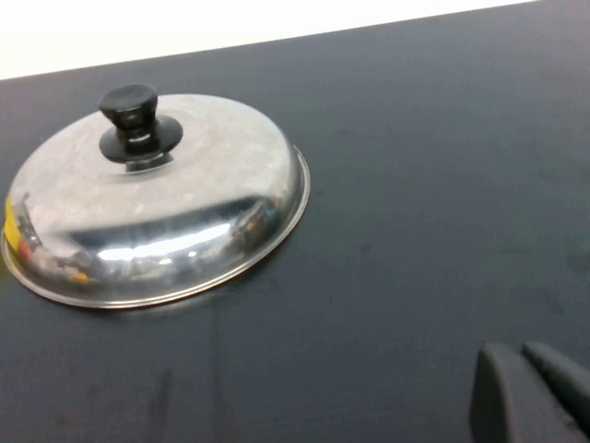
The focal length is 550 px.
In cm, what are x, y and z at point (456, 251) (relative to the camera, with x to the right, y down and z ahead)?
(10.0, 1.4, 32.9)

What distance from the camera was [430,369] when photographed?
0.890 feet

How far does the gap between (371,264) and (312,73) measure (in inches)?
10.04

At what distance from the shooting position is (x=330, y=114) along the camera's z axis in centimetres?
46.1

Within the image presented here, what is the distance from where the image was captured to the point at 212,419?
260 mm

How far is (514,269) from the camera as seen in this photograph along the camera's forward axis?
31.5cm

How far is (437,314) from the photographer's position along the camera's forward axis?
0.973 feet

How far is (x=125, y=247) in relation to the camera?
1.002 ft

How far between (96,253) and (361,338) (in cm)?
15.1

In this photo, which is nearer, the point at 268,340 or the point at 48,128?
the point at 268,340

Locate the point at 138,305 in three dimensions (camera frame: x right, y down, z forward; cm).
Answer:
(-8.2, 4.3, 30.9)

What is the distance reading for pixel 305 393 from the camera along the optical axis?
0.266m

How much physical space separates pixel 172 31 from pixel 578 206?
0.445 metres

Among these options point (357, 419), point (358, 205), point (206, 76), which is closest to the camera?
point (357, 419)

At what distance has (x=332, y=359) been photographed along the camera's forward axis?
279 millimetres

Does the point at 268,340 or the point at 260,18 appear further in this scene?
the point at 260,18

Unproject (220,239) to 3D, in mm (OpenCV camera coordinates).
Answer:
(-38, 7, 314)

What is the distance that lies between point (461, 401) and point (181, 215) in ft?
0.572

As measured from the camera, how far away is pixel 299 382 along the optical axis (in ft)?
0.887

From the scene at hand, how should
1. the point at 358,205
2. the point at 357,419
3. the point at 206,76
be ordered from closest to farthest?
the point at 357,419 < the point at 358,205 < the point at 206,76

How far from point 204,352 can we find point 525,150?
27.0 centimetres

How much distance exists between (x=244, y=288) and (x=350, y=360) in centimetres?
7.5
